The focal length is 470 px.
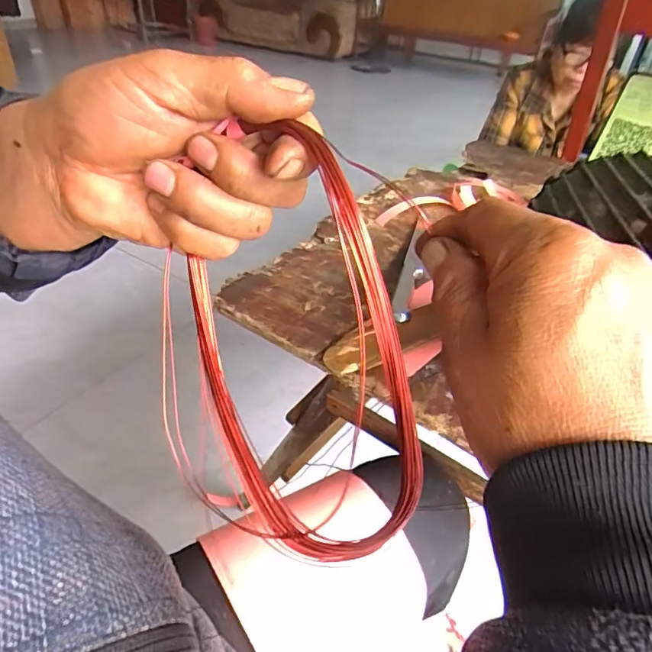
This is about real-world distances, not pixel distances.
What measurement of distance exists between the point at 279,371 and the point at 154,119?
1209mm

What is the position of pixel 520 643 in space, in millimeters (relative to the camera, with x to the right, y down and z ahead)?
(47, 77, 115)

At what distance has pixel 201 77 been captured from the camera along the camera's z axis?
0.195 meters

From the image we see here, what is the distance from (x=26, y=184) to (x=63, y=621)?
191 mm

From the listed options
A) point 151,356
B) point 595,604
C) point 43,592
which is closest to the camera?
point 595,604

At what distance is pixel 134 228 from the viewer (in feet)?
0.756

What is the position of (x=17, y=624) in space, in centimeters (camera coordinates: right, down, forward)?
(-9.7, 9.4, 14.8)

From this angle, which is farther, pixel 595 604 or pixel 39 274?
pixel 39 274

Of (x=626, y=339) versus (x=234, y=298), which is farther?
(x=234, y=298)

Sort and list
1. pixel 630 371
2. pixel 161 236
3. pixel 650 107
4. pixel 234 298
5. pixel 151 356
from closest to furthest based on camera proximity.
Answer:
pixel 630 371 → pixel 161 236 → pixel 234 298 → pixel 650 107 → pixel 151 356

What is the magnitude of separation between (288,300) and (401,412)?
320 mm

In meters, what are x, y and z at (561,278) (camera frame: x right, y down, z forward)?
(0.071, -0.014, 0.142)

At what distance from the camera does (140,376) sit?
4.193ft

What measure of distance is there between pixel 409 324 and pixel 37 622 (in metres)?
0.380

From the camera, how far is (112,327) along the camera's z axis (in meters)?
1.450

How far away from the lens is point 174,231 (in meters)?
0.220

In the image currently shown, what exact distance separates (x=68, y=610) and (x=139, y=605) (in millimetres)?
23

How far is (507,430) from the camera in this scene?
0.141 meters

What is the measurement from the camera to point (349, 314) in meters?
0.507

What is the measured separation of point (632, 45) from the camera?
2.380 ft

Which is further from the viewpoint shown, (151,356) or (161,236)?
(151,356)

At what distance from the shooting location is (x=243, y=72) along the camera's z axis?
192 millimetres
